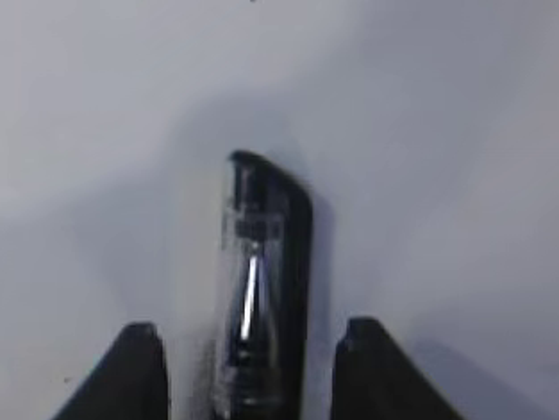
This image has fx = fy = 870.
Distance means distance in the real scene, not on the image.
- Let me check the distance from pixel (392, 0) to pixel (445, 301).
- About 4.6cm
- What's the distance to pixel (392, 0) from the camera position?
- About 13.2cm
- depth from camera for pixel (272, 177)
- About 12.7cm
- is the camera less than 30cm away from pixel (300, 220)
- Yes
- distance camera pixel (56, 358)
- About 13.5cm
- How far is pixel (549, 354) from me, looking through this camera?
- About 13.6cm
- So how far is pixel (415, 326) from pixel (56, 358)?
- About 5.5cm
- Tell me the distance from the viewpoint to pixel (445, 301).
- About 13.5cm
